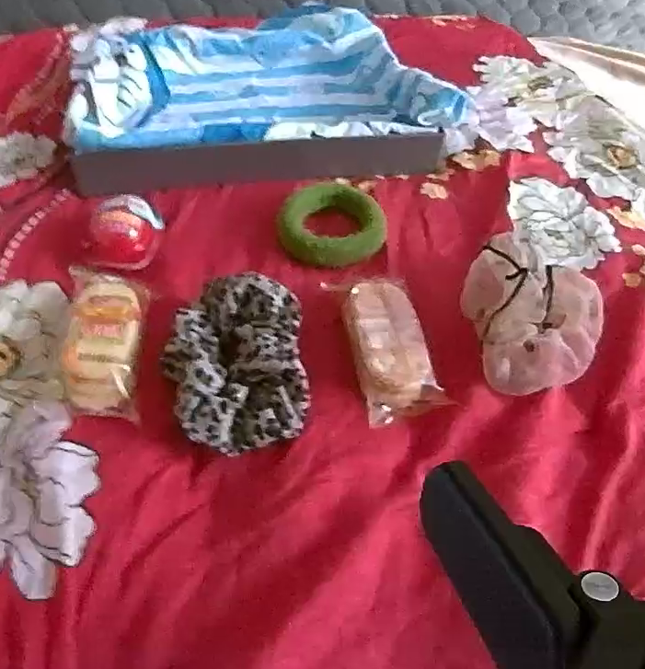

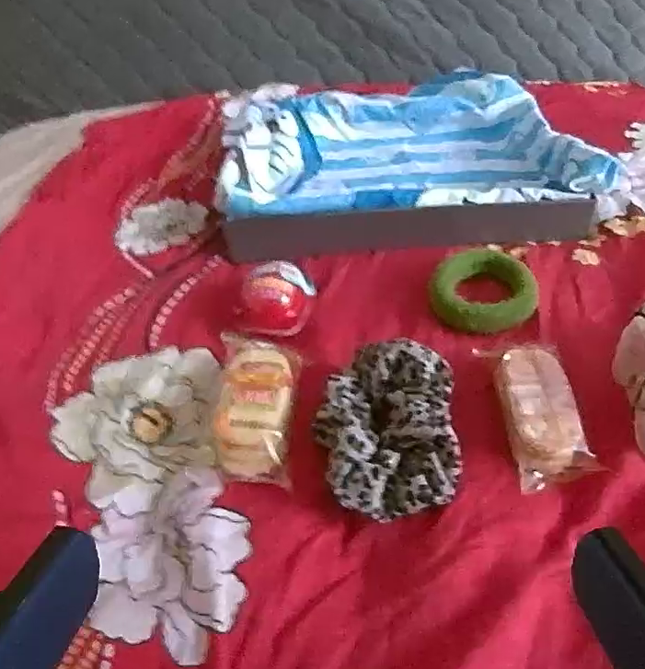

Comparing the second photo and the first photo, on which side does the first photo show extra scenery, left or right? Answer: right
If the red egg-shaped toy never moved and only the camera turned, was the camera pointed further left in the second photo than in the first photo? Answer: yes
